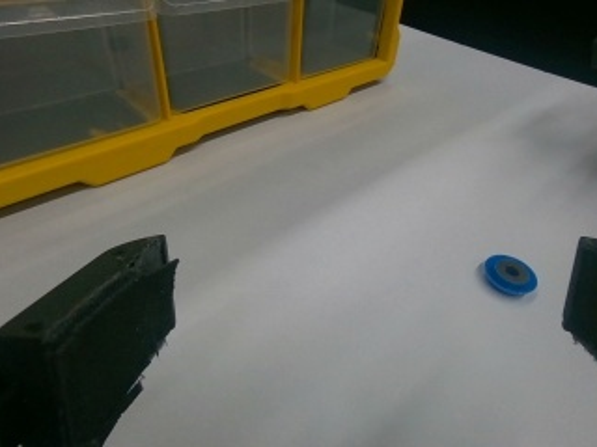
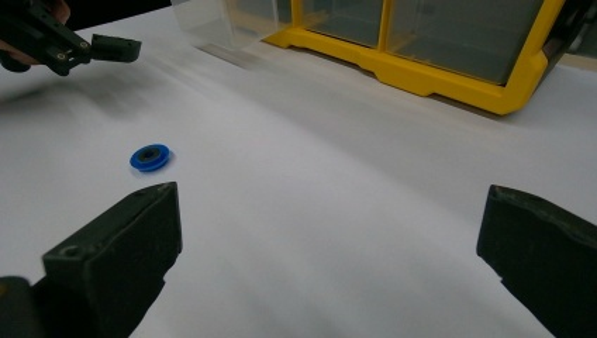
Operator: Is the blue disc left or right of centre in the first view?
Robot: right
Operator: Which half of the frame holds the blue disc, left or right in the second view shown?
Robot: left
